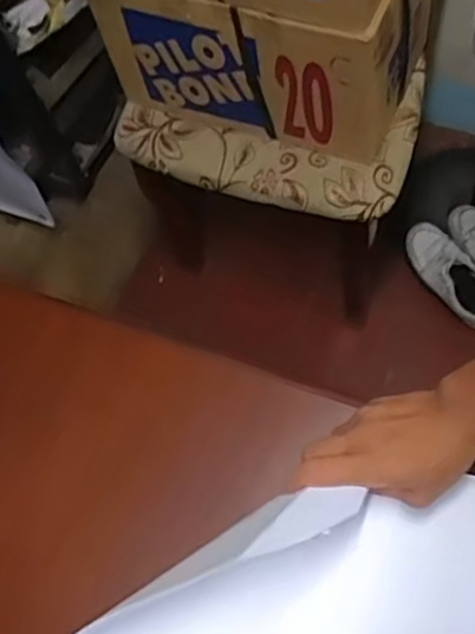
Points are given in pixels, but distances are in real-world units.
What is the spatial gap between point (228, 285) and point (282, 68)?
0.633 meters

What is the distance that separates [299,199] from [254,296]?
47.6cm

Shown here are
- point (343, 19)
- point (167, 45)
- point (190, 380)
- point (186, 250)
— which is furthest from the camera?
point (186, 250)

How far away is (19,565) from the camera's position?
24.11 inches

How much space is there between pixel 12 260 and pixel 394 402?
129.9 cm

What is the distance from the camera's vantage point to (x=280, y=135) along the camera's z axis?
3.640 ft

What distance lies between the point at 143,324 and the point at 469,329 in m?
0.716

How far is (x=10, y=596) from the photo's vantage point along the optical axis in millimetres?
602

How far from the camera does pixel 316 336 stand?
1.551 m

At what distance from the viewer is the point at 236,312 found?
1.561 m

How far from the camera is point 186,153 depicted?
1129 mm

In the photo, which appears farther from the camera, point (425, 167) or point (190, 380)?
point (425, 167)

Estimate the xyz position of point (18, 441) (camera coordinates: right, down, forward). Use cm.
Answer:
(-19.0, 11.0, 64.1)

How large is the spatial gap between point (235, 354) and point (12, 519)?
98.4 centimetres

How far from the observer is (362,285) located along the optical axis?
4.808ft

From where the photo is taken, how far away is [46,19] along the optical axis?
1405 millimetres

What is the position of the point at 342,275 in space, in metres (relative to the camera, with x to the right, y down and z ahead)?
(0.223, -0.089, 1.463)

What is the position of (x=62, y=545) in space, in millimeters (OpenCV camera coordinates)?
(-147, 195, 617)

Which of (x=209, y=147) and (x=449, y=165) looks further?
(x=449, y=165)

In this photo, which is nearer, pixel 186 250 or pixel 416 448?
pixel 416 448

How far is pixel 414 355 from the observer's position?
1.504m

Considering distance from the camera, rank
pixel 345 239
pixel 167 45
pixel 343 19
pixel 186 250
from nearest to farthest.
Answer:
1. pixel 343 19
2. pixel 167 45
3. pixel 345 239
4. pixel 186 250

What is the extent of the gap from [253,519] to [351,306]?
40.48 inches
